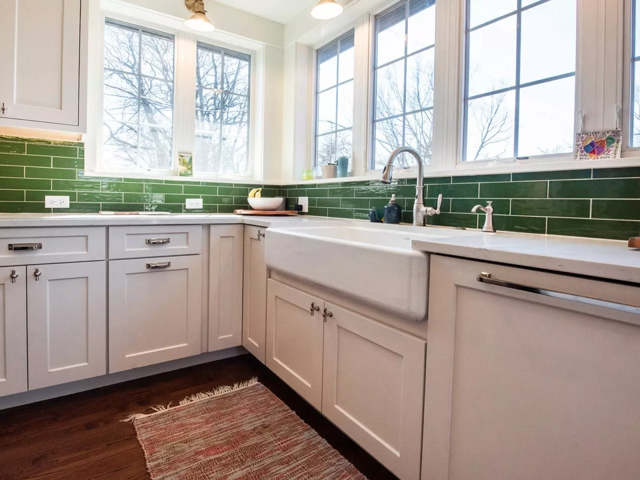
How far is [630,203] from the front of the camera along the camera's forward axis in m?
1.32

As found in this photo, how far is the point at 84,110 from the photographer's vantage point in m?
2.05

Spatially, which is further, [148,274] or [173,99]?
[173,99]

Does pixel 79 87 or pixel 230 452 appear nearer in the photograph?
pixel 230 452

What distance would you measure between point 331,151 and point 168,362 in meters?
1.83

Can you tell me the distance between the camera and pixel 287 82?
10.1 feet

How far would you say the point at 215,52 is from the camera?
116 inches

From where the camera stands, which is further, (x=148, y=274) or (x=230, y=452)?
(x=148, y=274)

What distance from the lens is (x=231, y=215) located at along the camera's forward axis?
8.07 feet

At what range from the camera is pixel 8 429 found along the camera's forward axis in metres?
1.60

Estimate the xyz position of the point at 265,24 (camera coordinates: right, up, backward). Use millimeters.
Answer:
(-441, 1713, -3018)

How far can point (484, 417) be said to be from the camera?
102 centimetres

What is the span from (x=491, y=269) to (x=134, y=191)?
2271 millimetres

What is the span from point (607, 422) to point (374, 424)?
2.38ft

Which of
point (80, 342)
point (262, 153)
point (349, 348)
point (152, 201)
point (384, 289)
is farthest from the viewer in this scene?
point (262, 153)

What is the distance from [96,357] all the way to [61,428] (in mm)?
363

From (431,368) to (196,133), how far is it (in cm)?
243

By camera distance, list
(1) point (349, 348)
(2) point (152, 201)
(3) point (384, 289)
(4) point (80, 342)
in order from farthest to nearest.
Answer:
(2) point (152, 201) → (4) point (80, 342) → (1) point (349, 348) → (3) point (384, 289)

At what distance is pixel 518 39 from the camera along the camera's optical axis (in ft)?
5.72

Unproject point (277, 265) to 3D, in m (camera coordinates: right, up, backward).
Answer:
(-0.21, -0.13, -1.87)

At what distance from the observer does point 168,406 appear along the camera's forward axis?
1.87m

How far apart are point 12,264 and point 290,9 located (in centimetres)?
251

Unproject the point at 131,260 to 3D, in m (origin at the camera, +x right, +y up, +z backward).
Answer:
(-1.02, -0.11, -2.00)
